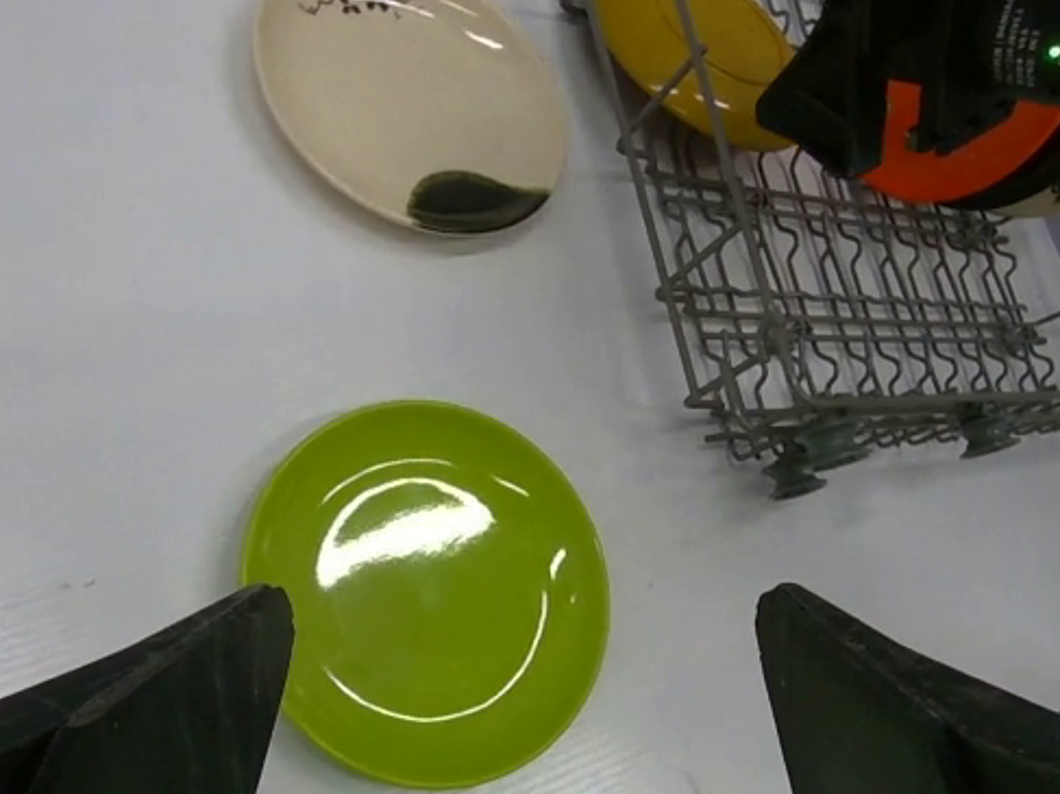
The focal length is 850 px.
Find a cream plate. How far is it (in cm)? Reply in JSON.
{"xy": [403, 85], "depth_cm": 39.9}
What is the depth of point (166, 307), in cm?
31.6
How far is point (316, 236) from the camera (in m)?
0.355
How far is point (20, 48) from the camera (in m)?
0.314
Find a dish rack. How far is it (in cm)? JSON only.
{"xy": [852, 323], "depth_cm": 51.6}
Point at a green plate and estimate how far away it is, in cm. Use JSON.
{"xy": [432, 551], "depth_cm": 33.9}
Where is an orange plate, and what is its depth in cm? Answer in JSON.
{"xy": [910, 177], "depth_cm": 53.7}
